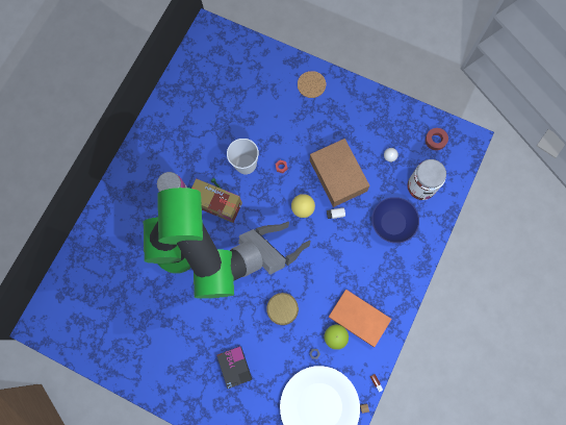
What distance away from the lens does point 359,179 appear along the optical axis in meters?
1.511

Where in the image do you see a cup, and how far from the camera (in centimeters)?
[242, 155], 159.8 centimeters

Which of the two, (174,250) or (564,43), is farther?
(564,43)

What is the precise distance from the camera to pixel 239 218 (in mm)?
1558

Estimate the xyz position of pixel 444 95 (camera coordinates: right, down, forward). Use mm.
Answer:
(684, -495, 2309)

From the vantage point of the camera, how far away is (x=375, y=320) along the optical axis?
1.455 m

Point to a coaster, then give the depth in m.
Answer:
[311, 84], 1.645 m

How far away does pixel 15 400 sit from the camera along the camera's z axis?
1.832 meters

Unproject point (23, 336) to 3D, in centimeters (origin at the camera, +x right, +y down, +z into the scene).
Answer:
(-71.2, 34.1, 149.7)

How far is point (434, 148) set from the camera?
157.5 centimetres

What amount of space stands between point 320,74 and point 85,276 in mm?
904

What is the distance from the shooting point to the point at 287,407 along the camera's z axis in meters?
1.418

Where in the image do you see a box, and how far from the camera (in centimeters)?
(360,318), 145.8 centimeters

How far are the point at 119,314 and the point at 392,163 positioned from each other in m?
0.881

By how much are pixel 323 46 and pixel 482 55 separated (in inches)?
26.67

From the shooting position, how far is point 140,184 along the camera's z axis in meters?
1.591

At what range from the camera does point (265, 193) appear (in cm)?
157.3

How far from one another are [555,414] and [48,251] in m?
1.826

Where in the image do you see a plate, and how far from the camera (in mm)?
(319, 407), 1426 mm

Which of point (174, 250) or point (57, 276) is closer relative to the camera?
point (174, 250)

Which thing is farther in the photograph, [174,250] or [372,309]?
[372,309]
